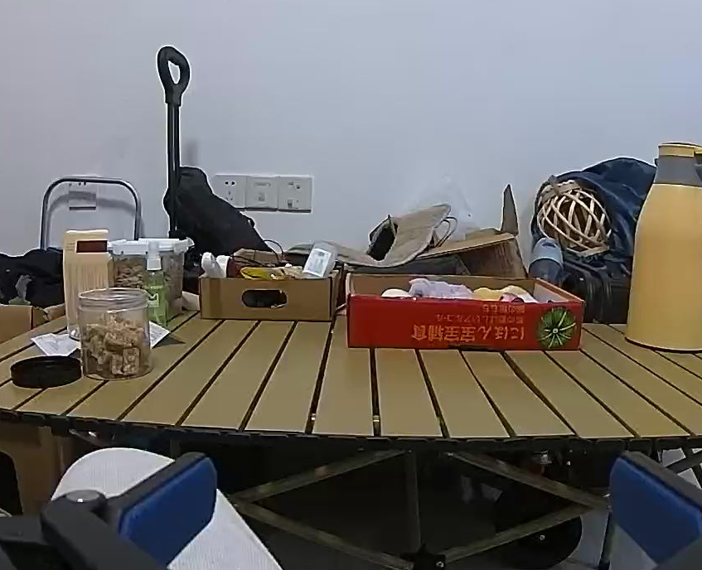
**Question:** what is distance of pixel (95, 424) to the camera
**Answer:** 53.7cm

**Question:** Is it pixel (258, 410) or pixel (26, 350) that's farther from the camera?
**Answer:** pixel (26, 350)

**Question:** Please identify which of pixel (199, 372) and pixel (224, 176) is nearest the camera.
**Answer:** pixel (199, 372)

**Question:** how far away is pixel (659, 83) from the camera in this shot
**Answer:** 153.6cm

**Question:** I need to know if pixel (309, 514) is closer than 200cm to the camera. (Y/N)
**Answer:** Y

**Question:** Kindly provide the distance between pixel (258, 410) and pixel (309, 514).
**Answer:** 15.7cm

